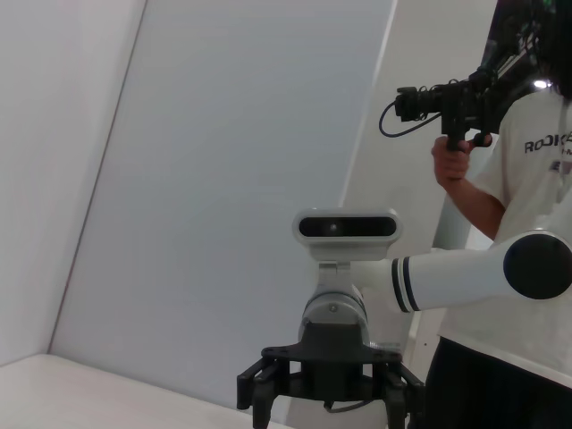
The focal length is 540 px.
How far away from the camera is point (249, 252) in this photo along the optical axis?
0.861 m

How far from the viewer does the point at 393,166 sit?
2.013 m

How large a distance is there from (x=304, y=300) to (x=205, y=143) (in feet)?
0.968

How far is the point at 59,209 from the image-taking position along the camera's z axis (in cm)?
79.4

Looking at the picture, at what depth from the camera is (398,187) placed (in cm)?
201.0

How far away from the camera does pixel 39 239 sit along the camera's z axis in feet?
2.501

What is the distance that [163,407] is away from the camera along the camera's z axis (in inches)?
30.60

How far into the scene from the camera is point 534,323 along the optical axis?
1.005m

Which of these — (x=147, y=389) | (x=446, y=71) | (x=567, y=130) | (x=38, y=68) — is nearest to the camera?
(x=38, y=68)

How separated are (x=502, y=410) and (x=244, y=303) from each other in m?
0.567

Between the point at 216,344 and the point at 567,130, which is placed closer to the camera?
the point at 216,344

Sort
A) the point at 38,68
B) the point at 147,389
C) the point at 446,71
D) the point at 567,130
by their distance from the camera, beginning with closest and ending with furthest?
1. the point at 38,68
2. the point at 147,389
3. the point at 567,130
4. the point at 446,71

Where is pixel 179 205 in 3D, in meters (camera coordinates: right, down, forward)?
(-0.162, -0.020, 0.871)

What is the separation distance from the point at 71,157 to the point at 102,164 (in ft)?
0.318

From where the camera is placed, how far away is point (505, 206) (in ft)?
3.711

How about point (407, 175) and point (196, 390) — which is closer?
point (196, 390)

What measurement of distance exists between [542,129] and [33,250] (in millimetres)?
929

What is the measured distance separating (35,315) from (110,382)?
0.148 meters

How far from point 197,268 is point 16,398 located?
305 millimetres

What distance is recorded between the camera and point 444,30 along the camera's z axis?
1980 mm

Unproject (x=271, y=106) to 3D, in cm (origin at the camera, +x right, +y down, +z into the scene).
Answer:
(-1.5, -17.5, 86.1)

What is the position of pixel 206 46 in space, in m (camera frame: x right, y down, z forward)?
(-0.118, -0.274, 0.872)

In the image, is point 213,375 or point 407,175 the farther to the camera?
point 407,175
